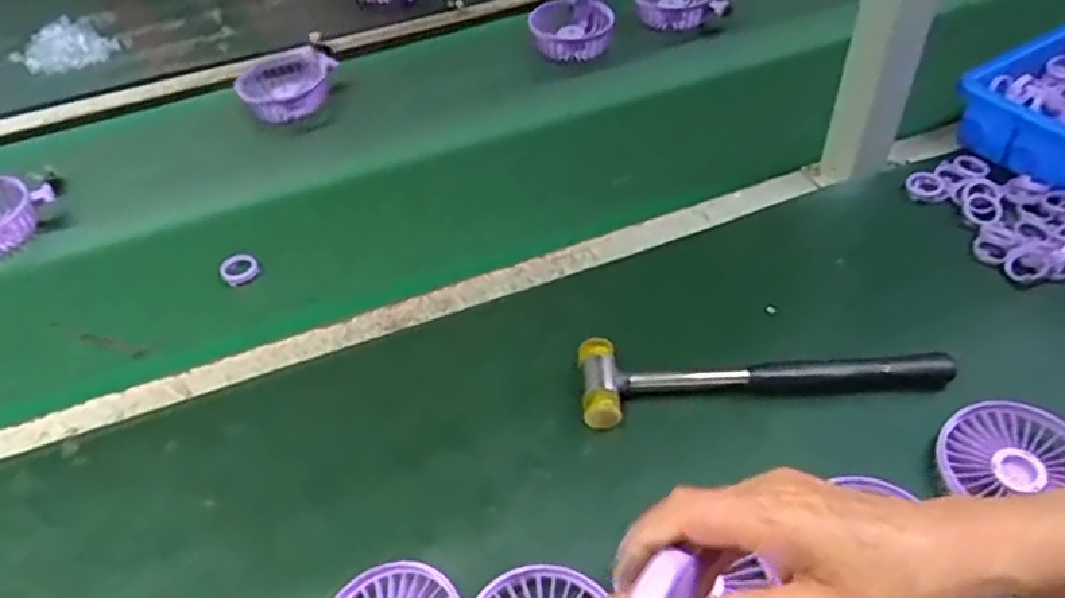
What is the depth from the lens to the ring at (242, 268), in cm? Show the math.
Edges: (218, 270), (261, 270)
Actual size parallel to the image plane ≈ 3.4 cm
Size in the image = 261 - 218 = 43 px
Focal length ≈ 810 px
Depth = focal length · actual size / size in the image = 810 · 3.4 / 43 = 64.0 cm
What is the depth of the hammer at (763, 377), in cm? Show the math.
Edges: (580, 373), (956, 373)
Actual size parallel to the image plane ≈ 25.1 cm
Size in the image = 956 - 580 = 376 px
Depth = focal length · actual size / size in the image = 810 · 25.1 / 376 = 54.1 cm
